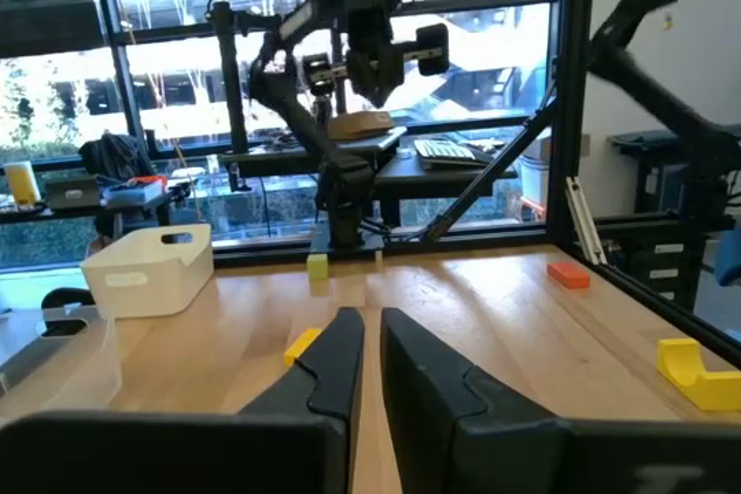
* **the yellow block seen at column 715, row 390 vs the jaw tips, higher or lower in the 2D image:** lower
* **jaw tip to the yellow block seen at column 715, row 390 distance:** 382 mm
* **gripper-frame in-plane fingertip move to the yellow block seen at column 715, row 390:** right: 289 mm and down: 163 mm
